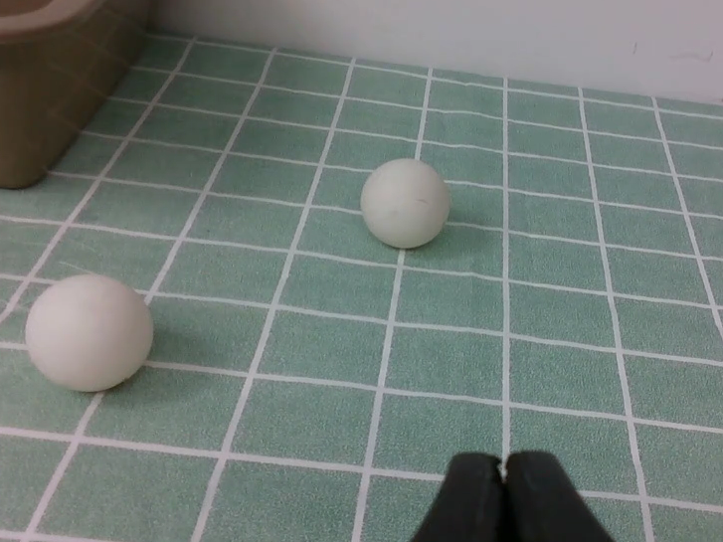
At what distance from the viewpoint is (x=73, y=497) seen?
0.978ft

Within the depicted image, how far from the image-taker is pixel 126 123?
489 mm

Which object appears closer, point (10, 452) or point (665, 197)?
point (10, 452)

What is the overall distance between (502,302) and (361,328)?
0.213 feet

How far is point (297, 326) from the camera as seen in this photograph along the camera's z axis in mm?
369

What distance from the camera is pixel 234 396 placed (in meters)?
0.337

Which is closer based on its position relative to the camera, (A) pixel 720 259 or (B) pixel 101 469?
(B) pixel 101 469

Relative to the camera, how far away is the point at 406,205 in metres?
0.398

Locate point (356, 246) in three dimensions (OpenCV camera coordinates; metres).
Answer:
(-0.002, -0.011, 0.416)

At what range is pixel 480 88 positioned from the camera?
561 millimetres

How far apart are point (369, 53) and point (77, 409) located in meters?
0.328

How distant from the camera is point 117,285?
332mm

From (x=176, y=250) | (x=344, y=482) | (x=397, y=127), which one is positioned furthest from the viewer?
(x=397, y=127)

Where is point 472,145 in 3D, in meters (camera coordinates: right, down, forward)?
(0.062, -0.070, 0.500)

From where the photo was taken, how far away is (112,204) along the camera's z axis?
0.430m

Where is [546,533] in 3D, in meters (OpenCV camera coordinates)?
(0.019, 0.027, 0.090)

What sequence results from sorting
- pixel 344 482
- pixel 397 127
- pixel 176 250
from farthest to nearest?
1. pixel 397 127
2. pixel 176 250
3. pixel 344 482

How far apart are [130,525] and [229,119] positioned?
10.47 inches

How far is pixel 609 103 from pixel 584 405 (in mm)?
276

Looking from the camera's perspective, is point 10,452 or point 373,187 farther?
point 373,187

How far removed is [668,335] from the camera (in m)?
0.378

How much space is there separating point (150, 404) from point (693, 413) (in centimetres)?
20.4

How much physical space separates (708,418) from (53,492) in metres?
0.235
